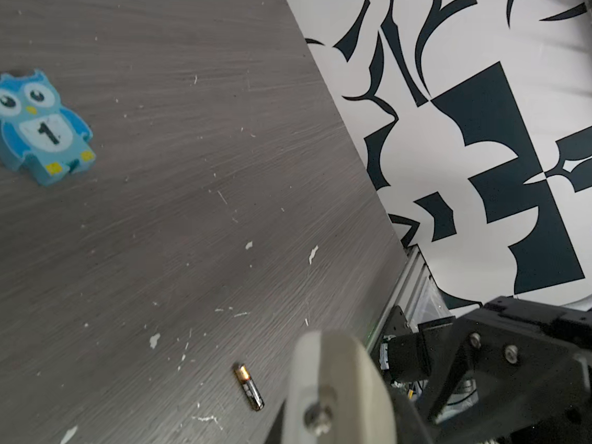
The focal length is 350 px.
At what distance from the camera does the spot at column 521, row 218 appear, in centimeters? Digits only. 63.8
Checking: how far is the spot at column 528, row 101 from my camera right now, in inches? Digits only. 22.5
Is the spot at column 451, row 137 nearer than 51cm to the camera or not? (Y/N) N
